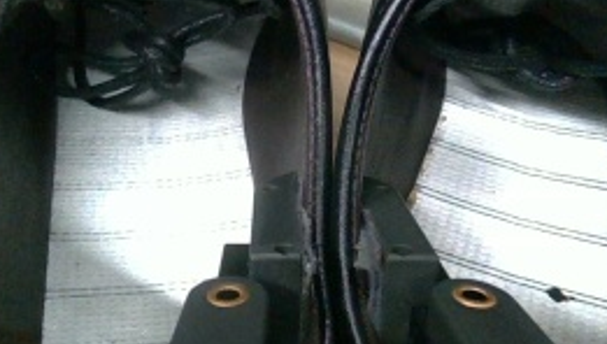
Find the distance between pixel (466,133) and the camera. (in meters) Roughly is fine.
0.21 m
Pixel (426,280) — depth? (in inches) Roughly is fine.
3 in
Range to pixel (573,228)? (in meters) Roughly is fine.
0.20 m
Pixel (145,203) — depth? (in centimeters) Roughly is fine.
21 cm
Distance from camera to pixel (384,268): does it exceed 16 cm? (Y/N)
N
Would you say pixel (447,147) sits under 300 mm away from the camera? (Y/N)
Y
